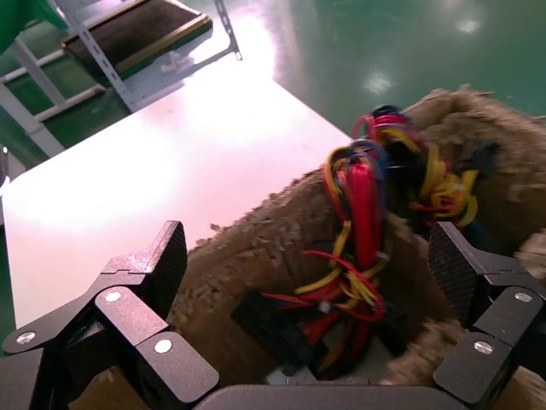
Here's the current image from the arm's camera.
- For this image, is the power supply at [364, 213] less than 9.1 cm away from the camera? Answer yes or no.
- No.
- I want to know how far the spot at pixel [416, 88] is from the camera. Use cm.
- 172.4 cm.
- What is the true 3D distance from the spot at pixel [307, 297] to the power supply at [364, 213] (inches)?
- 2.3 in.
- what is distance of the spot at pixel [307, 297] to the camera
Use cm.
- 20.8 cm.
